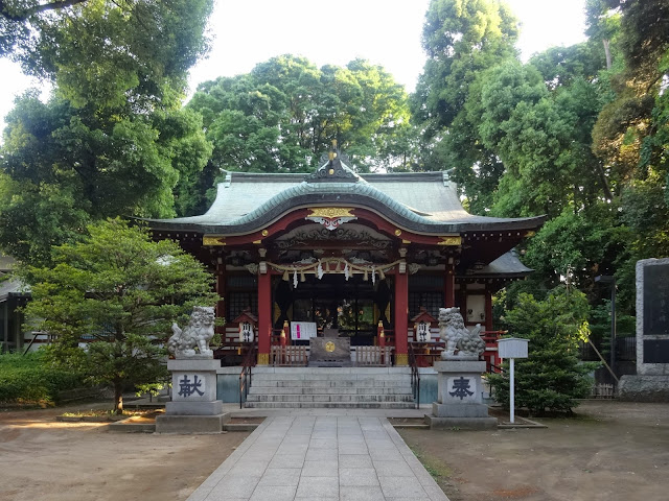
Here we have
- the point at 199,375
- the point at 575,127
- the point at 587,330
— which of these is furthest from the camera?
the point at 575,127

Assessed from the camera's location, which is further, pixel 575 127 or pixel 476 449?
pixel 575 127

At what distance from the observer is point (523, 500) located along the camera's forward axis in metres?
5.78

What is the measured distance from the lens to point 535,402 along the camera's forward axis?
1146 centimetres

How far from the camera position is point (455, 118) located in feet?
93.9

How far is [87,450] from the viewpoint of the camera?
8.25 m

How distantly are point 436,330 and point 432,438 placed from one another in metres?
7.25

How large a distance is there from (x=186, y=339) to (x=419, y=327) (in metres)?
7.50

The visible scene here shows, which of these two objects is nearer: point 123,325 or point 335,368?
point 123,325

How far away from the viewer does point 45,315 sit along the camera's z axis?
10.6 metres

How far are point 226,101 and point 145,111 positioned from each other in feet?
44.3

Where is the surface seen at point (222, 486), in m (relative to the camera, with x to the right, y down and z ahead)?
(-1.14, 2.39, 5.68)

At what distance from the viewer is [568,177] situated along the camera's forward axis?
22.0 meters

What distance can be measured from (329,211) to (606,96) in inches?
514

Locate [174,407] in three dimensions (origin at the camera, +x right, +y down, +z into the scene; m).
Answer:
(-2.84, 2.79, 9.96)

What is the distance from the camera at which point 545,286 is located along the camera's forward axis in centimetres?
2339

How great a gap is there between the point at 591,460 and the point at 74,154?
1643 cm

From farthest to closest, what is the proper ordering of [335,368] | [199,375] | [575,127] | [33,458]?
1. [575,127]
2. [335,368]
3. [199,375]
4. [33,458]

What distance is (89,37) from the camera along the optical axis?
36.5 ft

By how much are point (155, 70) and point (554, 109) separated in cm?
1576

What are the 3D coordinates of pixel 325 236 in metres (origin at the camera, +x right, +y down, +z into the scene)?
(-0.25, -0.39, 15.67)

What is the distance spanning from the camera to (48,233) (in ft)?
54.4

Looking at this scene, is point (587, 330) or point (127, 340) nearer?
point (127, 340)
